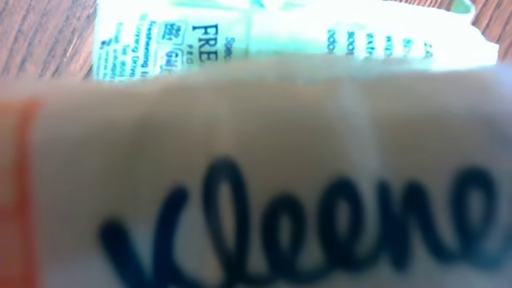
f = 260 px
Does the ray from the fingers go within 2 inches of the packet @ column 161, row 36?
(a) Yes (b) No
(b)
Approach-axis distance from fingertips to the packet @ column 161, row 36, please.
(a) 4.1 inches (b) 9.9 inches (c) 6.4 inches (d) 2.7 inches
(d)
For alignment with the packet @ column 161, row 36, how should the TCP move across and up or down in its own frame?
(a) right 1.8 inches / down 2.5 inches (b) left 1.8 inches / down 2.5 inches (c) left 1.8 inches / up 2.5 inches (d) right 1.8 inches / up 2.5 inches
(c)
